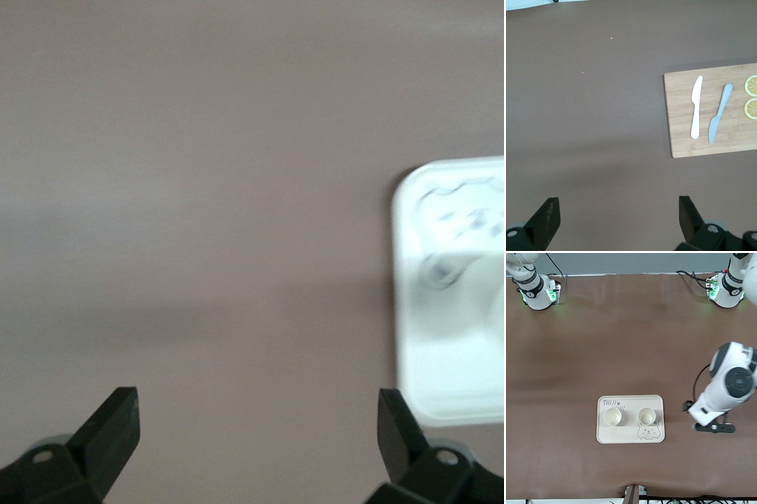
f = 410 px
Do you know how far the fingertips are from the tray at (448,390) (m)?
0.25 m
